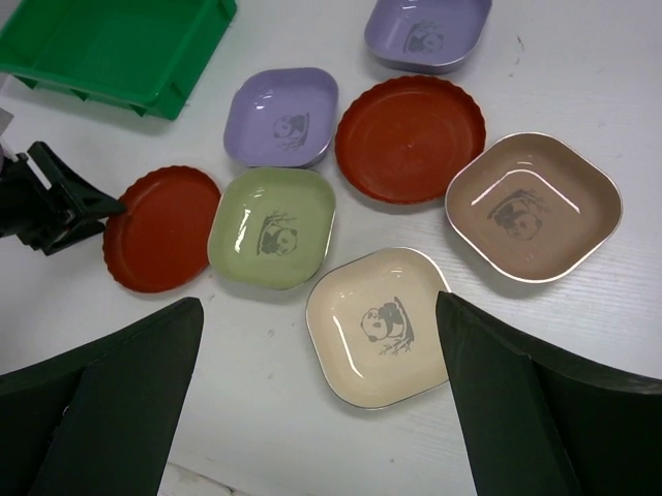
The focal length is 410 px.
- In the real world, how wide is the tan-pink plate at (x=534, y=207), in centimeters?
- I'd estimate 14.3 centimeters.
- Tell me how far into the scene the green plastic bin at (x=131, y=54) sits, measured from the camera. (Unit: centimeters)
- The camera is 65.3 centimeters from the green plastic bin at (x=131, y=54).
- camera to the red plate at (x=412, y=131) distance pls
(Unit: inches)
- The camera is 19.4 inches from the red plate at (x=412, y=131).
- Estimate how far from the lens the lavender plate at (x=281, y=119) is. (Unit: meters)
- I'd say 0.542 meters.
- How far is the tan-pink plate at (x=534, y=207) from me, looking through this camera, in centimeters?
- It's roughly 42.9 centimeters from the lens.
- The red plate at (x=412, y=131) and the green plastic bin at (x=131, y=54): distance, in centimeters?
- 48.2 centimeters
